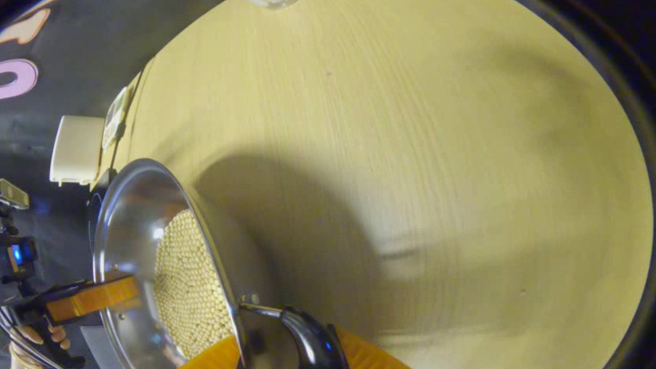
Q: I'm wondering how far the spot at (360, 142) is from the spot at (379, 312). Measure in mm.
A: It comes to 139 millimeters.
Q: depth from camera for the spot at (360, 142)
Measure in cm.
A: That's 18.0 centimeters.
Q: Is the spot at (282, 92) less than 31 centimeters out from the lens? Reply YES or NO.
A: YES
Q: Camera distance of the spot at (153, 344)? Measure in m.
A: Somewhere near 0.198 meters.
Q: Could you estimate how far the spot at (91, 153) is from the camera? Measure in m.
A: Roughly 0.513 meters.
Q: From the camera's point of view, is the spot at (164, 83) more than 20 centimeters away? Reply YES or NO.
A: YES
